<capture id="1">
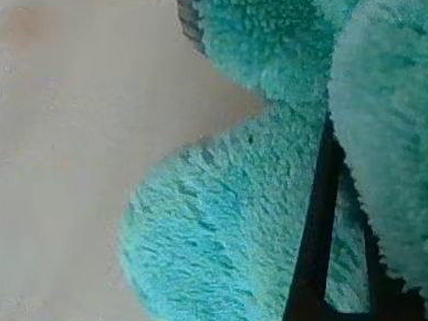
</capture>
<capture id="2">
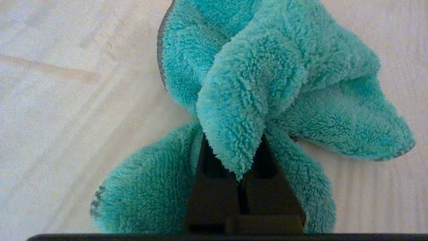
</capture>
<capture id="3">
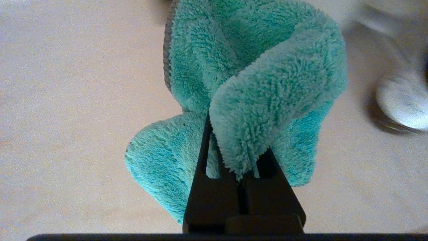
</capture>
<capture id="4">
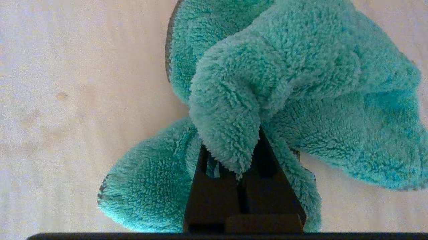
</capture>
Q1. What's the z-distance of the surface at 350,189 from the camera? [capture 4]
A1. 14.2 centimetres

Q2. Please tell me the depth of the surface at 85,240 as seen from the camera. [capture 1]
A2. 15.2 centimetres

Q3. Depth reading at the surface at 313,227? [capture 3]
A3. 22.7 centimetres

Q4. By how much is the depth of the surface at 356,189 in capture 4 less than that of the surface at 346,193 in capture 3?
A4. 8.6 centimetres

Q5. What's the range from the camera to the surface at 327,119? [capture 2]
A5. 11.4 centimetres

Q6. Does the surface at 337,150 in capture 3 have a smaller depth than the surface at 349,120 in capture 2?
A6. no

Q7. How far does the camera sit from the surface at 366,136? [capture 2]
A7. 11.7 centimetres

